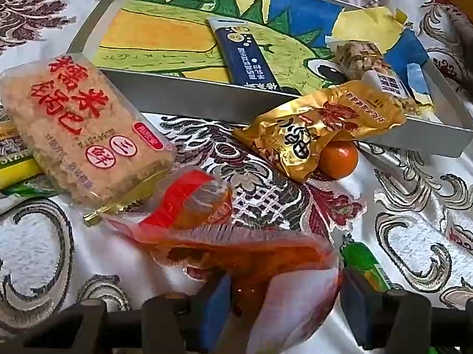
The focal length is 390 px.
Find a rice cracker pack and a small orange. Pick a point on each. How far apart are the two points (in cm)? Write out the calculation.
Rice cracker pack: pixel (86, 127), depth ~ 17.9 cm
Small orange: pixel (338, 161), depth ~ 25.1 cm
Gap across the image ~ 13.9 cm
Depth gap = 25.1 - 17.9 = 7.2 cm
Straight-line distance = sqrt(gap across the image**2 + depth gap**2) = sqrt(13.9**2 + 7.2**2) = 15.7 cm
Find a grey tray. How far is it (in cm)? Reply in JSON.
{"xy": [190, 93], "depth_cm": 25.4}
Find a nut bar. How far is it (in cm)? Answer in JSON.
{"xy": [374, 70], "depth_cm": 34.3}
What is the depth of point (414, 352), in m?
0.069
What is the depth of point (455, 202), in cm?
33.4
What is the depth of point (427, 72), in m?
0.403
